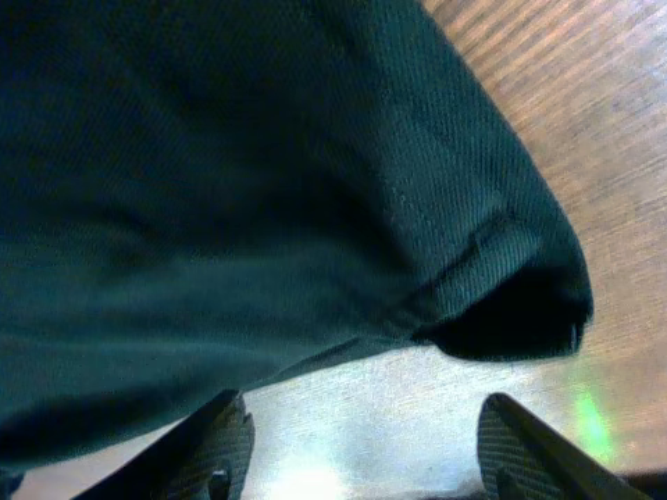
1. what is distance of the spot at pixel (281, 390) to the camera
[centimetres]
Maybe 19 centimeters.
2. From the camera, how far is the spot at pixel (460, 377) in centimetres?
About 15 centimeters from the camera.
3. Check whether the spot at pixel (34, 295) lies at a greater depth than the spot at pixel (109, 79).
Yes.
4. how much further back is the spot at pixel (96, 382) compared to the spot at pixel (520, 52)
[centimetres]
Just about 13 centimeters.
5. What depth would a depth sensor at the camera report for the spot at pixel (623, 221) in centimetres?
The camera is 9 centimeters from the spot at pixel (623, 221).
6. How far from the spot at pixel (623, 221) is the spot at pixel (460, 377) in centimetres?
That's roughly 8 centimeters.
